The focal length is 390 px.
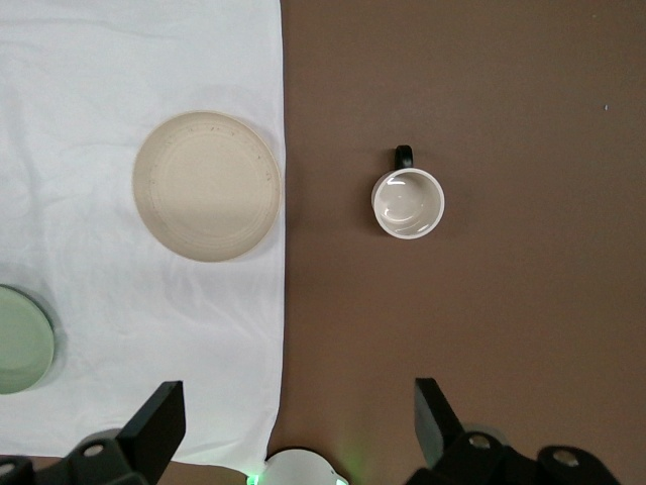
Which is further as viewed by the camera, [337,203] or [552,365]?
[552,365]

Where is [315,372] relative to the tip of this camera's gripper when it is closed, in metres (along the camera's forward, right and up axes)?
(0.516, -0.007, -0.163)

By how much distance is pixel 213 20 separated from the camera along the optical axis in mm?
557

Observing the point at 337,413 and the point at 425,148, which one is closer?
the point at 425,148

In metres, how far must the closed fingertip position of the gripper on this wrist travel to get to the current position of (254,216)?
0.468

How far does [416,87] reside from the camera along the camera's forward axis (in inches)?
22.73

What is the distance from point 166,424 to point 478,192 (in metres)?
0.578

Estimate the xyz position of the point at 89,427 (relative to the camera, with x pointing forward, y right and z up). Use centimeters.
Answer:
(70.7, -43.2, -33.6)

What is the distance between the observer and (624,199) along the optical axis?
1.980 ft

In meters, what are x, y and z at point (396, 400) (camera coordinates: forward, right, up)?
(0.688, 0.125, -0.276)

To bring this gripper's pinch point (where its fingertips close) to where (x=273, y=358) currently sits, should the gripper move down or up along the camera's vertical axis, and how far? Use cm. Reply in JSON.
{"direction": "down", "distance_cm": 13.6}

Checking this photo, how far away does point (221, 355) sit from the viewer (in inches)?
26.33

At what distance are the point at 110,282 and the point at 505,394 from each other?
0.703 m

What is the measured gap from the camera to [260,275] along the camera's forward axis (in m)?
0.638

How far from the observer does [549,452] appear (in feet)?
0.323

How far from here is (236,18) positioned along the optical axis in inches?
21.89

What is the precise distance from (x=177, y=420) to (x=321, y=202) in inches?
19.46

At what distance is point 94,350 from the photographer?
0.673 metres

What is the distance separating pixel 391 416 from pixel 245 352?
0.930 feet

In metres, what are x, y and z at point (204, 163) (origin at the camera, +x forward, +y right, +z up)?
(0.597, -0.185, 0.124)

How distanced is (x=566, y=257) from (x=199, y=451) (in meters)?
0.722

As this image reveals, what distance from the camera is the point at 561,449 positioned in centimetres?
9.9

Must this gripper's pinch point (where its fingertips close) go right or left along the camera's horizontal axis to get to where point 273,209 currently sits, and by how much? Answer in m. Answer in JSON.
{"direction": "left", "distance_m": 0.070}

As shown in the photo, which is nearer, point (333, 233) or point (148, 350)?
point (333, 233)

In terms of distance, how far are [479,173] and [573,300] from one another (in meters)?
0.269
